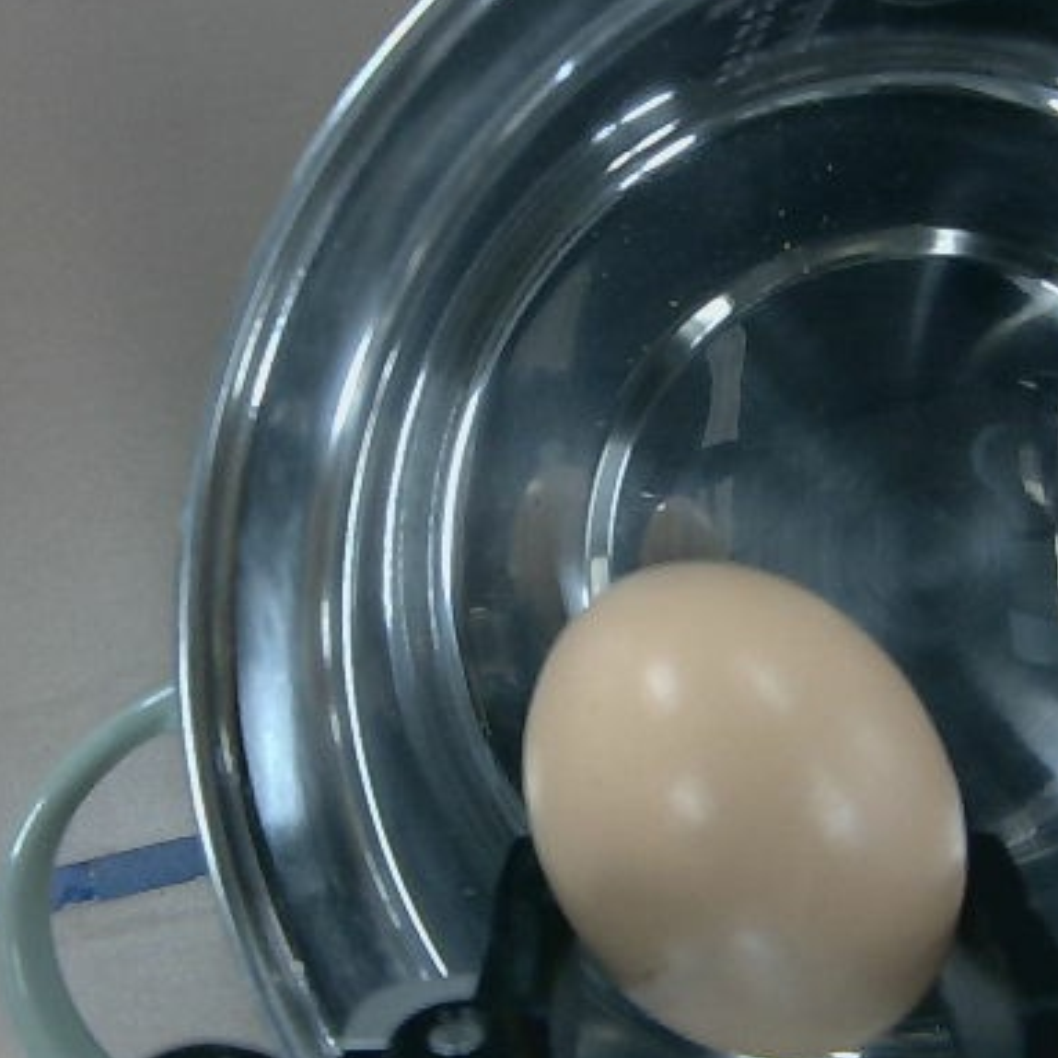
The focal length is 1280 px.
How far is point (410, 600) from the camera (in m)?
0.218
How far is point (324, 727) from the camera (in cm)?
17.6
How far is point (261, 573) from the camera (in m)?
0.168
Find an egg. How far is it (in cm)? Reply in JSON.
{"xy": [741, 794], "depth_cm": 13.6}
